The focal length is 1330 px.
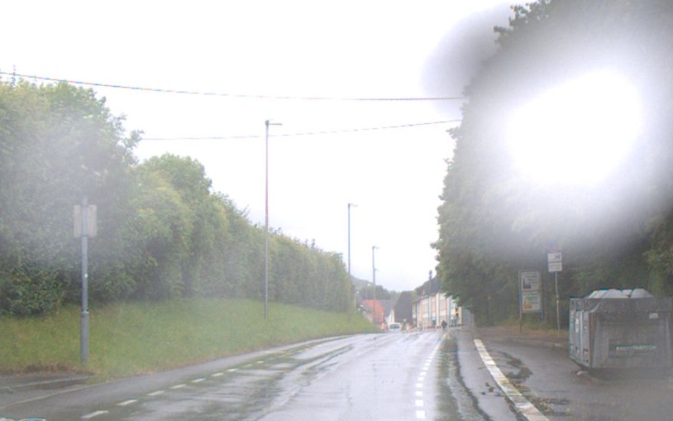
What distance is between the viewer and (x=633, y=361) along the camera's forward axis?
2405 cm

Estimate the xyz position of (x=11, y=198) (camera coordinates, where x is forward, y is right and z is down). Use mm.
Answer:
(24304, -5913, -192)

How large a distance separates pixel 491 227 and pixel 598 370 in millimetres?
30854

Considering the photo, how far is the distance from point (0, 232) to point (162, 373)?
4.40 meters

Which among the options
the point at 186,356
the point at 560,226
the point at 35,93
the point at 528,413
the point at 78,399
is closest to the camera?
the point at 528,413

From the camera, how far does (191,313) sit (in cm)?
3953

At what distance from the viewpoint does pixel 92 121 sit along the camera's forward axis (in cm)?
2940

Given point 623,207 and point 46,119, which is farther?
point 623,207

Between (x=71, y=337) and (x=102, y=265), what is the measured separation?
15.6 feet

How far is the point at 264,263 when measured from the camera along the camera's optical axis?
62.7 metres

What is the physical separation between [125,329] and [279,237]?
3820 centimetres

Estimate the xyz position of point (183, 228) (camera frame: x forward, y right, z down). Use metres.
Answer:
(37.82, -4.31, 0.50)

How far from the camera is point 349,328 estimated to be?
74627mm

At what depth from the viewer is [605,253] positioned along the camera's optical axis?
44219 millimetres

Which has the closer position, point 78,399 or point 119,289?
point 78,399

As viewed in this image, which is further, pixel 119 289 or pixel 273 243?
pixel 273 243

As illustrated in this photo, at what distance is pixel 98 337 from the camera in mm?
28811

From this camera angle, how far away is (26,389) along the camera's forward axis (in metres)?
21.1

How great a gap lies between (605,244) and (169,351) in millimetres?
17939

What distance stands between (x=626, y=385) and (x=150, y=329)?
45.0 feet

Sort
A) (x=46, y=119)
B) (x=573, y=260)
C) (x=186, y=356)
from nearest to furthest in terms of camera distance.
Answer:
1. (x=46, y=119)
2. (x=186, y=356)
3. (x=573, y=260)

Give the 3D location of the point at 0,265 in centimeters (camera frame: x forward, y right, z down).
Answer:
(2469, -621, 97)

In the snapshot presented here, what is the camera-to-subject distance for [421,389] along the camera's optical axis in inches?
877
